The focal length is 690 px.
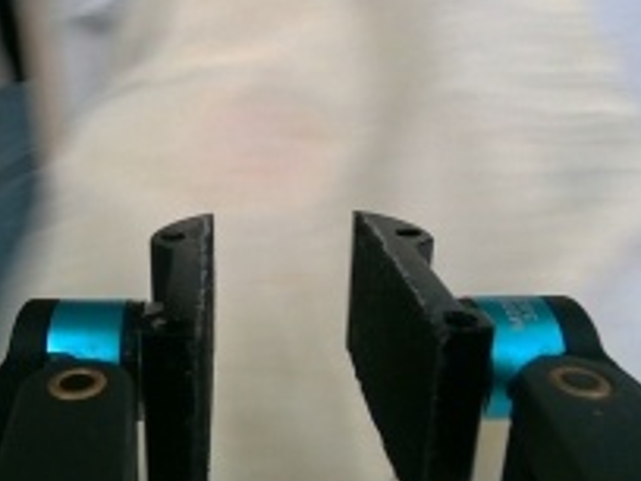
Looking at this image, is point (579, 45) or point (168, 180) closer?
point (168, 180)

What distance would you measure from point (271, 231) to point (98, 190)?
55 mm

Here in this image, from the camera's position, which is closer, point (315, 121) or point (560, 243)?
point (560, 243)

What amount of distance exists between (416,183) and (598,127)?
0.185ft

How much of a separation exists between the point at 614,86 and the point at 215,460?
16.1 cm

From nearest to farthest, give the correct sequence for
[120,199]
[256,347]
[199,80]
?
1. [256,347]
2. [120,199]
3. [199,80]

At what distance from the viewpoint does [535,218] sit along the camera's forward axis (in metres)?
0.195

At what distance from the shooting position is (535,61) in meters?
0.228

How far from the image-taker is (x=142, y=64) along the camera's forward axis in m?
0.231

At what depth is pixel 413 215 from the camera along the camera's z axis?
0.641 ft

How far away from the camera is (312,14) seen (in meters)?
0.242

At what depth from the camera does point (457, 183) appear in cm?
20.1

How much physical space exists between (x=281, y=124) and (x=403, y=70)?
4.4cm

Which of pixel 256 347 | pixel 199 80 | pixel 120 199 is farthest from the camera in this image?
pixel 199 80

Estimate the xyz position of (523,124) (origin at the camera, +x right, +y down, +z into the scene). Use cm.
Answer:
(5.8, -3.4, 21.3)

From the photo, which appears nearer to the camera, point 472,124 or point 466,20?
point 472,124

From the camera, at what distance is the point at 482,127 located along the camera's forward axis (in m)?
0.213

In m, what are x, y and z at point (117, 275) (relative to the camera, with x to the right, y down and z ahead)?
(-0.057, 0.010, 0.185)

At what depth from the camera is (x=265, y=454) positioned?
158 mm

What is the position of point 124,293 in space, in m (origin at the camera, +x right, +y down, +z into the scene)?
(-0.054, 0.015, 0.181)

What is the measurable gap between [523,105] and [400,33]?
4.8 centimetres

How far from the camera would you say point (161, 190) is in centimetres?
20.0

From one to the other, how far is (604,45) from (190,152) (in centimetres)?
13.5
